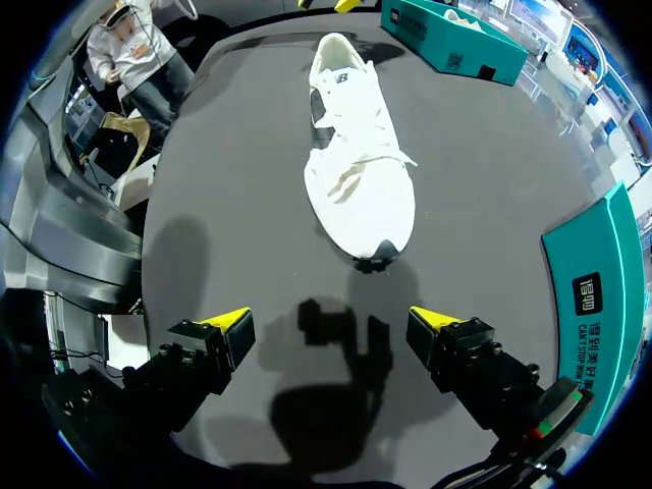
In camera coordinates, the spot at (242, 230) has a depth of 24.7 cm.
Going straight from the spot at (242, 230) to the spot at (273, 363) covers 15.8 cm.
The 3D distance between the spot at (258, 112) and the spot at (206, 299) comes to 30.6 cm.
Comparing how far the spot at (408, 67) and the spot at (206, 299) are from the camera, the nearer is the spot at (206, 299).
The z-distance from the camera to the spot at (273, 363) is 19.6 cm.
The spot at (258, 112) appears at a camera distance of 31.7 cm.
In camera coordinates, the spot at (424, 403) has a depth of 16.7 cm.
